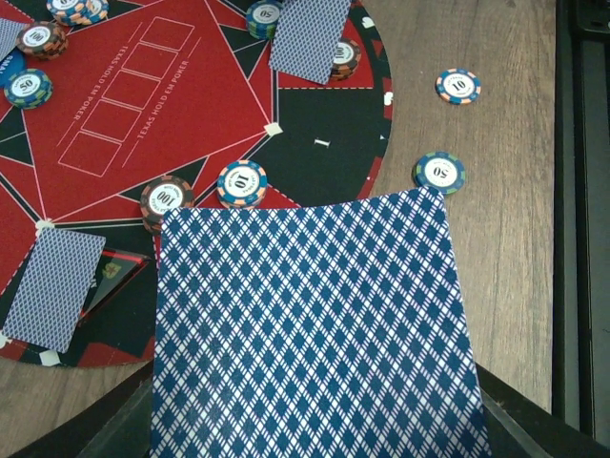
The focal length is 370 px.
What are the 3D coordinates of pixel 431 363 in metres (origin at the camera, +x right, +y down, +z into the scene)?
(0.023, 0.024, 0.068)

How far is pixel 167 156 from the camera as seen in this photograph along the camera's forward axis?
323 mm

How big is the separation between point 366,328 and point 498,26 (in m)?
0.414

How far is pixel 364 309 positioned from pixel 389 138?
0.907ft

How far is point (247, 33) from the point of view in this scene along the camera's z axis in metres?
0.372

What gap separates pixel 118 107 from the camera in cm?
34.4

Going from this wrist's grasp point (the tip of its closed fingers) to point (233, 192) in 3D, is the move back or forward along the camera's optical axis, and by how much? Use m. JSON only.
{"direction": "forward", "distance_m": 0.202}

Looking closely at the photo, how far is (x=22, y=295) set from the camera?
278mm

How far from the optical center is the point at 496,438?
0.202ft

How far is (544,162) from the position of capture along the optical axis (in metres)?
0.314

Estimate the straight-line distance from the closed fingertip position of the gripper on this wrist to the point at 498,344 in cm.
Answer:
22.0

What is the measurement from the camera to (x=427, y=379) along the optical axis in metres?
0.067

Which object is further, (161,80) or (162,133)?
(161,80)

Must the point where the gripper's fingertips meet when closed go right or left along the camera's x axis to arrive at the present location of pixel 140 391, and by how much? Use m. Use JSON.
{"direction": "left", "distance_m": 0.031}

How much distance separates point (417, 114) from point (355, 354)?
1.005 ft

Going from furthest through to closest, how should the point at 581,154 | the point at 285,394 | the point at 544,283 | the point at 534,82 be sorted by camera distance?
1. the point at 534,82
2. the point at 581,154
3. the point at 544,283
4. the point at 285,394

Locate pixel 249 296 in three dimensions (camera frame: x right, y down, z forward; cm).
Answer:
(-1.2, 1.3, 7.5)

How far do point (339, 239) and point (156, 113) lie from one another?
0.319m

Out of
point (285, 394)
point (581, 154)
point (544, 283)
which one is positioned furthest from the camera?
point (581, 154)

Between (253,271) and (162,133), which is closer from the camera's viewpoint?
(253,271)

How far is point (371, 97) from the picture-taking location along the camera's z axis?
33.9 cm

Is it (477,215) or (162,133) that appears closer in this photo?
(477,215)

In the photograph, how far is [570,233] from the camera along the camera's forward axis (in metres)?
0.292

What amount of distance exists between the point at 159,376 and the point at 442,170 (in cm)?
28.6

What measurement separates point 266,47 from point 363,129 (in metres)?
0.133

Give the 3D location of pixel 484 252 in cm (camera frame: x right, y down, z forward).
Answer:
(13.6, 1.5, 28.7)

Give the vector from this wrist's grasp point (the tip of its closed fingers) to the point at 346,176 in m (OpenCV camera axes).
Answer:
(0.031, -0.081, 0.216)
